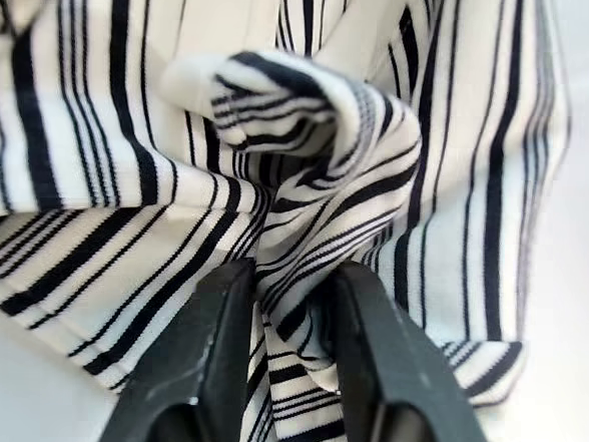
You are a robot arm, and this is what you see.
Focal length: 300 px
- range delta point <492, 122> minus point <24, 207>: 23 millimetres
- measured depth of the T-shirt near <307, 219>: 84 millimetres
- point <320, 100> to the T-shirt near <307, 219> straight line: 31 millimetres
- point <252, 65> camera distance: 70 millimetres
